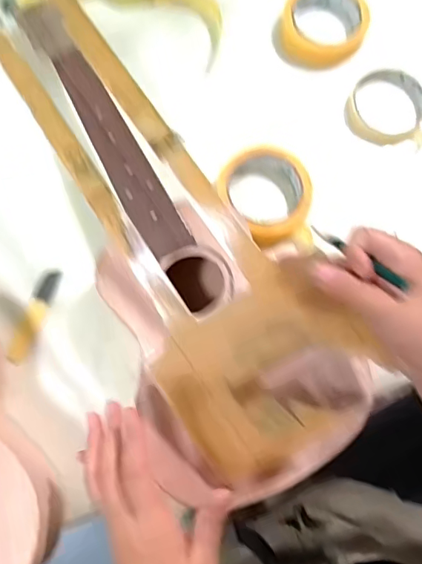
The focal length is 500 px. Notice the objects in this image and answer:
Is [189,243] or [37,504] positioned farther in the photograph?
[189,243]

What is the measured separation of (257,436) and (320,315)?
0.105 metres

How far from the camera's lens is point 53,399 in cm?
50.0

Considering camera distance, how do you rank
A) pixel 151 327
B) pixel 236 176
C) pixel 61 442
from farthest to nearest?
1. pixel 236 176
2. pixel 61 442
3. pixel 151 327

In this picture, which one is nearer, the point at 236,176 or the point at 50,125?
the point at 50,125

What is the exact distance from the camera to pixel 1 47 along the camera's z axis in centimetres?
40.9

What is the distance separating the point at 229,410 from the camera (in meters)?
0.387

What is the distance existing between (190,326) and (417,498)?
0.481 m

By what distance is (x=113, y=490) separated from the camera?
34.5cm

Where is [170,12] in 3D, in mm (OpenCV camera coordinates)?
(-49, -324, 611)

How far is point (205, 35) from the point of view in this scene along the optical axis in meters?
0.606

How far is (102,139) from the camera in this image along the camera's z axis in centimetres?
50.2

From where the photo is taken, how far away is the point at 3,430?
439mm

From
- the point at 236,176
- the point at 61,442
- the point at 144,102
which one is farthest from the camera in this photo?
the point at 236,176

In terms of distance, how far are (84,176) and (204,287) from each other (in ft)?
0.585

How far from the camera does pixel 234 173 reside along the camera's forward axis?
55.4cm

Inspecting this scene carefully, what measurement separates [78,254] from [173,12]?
32.1cm

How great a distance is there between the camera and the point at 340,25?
601mm

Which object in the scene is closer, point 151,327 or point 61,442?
point 151,327

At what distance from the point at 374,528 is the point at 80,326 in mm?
353

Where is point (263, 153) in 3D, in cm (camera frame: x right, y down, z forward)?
(5.6, -13.7, 54.0)

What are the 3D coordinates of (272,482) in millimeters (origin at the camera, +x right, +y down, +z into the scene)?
(50, 163, 406)

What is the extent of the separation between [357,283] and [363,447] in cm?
44.3
